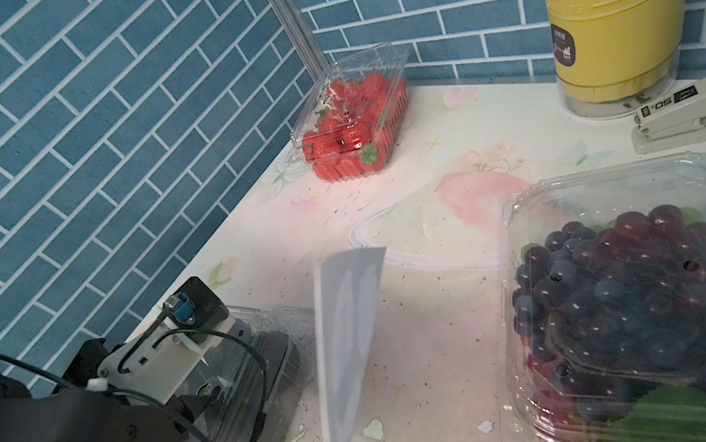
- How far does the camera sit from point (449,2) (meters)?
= 0.592
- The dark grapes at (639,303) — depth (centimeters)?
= 25.1
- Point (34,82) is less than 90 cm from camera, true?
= yes
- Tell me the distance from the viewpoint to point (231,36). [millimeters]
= 744
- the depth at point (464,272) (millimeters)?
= 423
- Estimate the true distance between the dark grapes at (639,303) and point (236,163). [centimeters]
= 69.8
